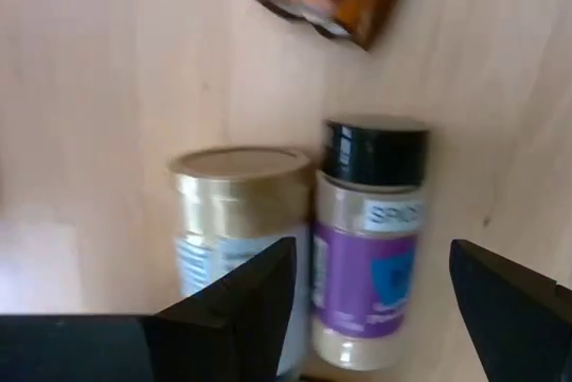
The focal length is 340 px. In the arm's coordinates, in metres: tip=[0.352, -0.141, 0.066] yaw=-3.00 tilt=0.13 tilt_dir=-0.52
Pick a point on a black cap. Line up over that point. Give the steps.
Black cap: pixel (375, 155)
Going straight down, the gripper lands at: (366, 225)
Error right in the picture: about 0.003 m
Error up in the picture: about 0.028 m
Picture right, in the arm's axes = (cos(yaw), sin(yaw)) = (cos(-3.00), sin(-3.00)) = (-0.990, -0.141)
Picture up, in the arm's axes = (-sin(yaw), cos(yaw)) = (0.141, -0.990)
Move = error right * picture right + error up * picture up = 0.003 * (-0.990, -0.141) + 0.028 * (0.141, -0.990) = (0.001, -0.028) m
New position = tip + move = (0.352, -0.141) + (0.001, -0.028) = (0.353, -0.169) m
Distance to move = sqrt(0.001^2 + (-0.028)^2) = 0.028 m
Already lined up (within 0.02 m)? 0.028 >= 0.02, so no
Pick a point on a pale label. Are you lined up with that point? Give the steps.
Pale label: pixel (240, 239)
Going straight down, the gripper lands at: (366, 225)
Error right in the picture: about -0.048 m
Error up in the picture: about -0.003 m
Picture right, in the arm's axes = (cos(yaw), sin(yaw)) = (cos(-3.00), sin(-3.00)) = (-0.990, -0.141)
Picture up, in the arm's axes = (-sin(yaw), cos(yaw)) = (0.141, -0.990)
Move = error right * picture right + error up * picture up = -0.048 * (-0.990, -0.141) + (-0.003) * (0.141, -0.990) = (0.047, 0.010) m
New position = tip + move = (0.352, -0.141) + (0.047, 0.010) = (0.399, -0.131) m
Distance to move = sqrt(0.047^2 + 0.010^2) = 0.048 m
Lined up (within 0.02 m)? 0.048 >= 0.02, so no
